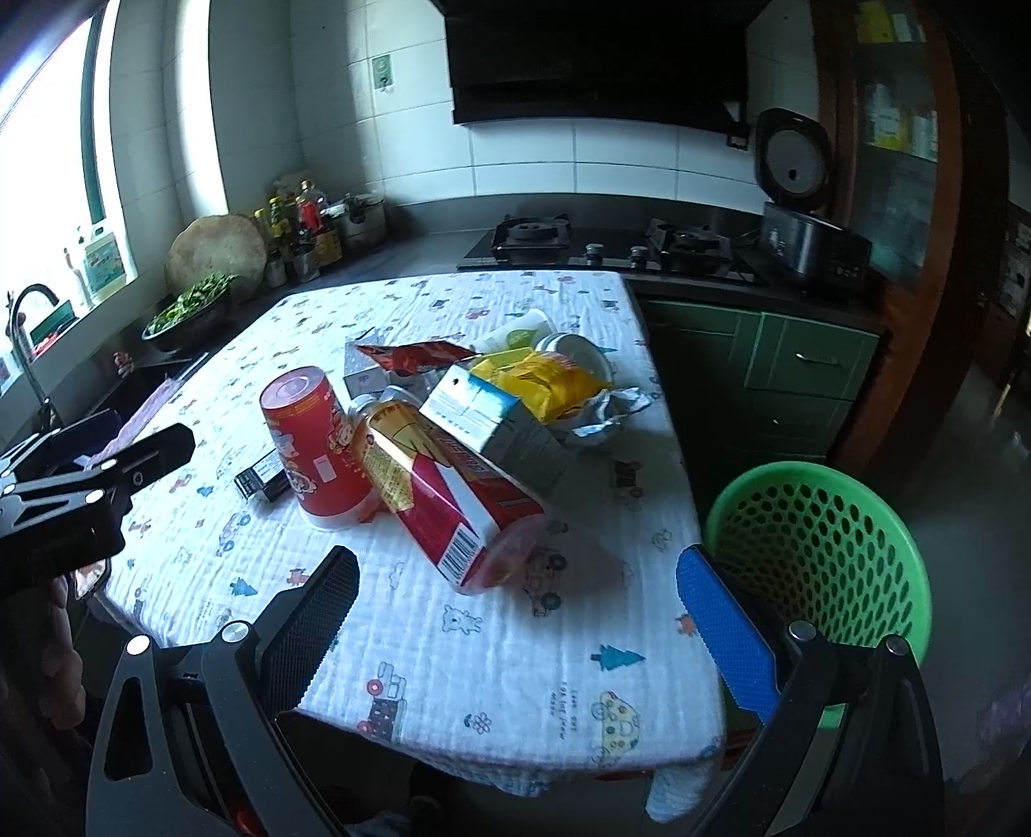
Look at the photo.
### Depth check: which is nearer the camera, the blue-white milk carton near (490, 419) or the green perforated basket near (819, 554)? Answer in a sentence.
In this photo, of the blue-white milk carton near (490, 419) and the green perforated basket near (819, 554), the one closer to the camera is the blue-white milk carton.

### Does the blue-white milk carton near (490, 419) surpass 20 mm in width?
Yes

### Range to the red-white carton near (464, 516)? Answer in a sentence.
The z-distance from the camera to the red-white carton near (464, 516) is 213 mm.

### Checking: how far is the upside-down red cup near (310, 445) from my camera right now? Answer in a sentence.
The z-distance from the camera to the upside-down red cup near (310, 445) is 258 mm.

